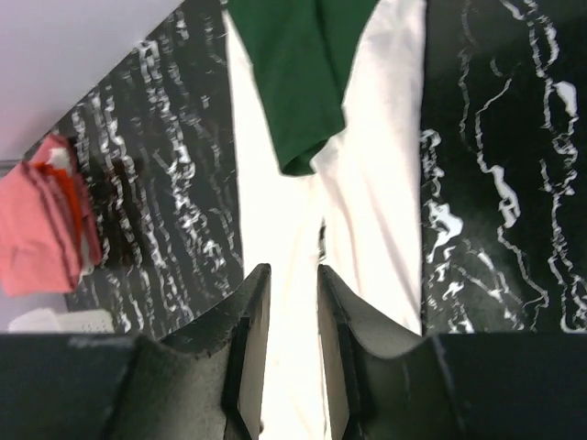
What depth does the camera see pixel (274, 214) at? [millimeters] 429
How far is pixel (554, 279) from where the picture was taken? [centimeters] 29
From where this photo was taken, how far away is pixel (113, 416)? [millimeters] 31
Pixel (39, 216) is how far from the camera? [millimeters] 593
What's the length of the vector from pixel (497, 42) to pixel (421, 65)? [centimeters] 6
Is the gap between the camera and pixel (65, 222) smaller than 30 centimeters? No.
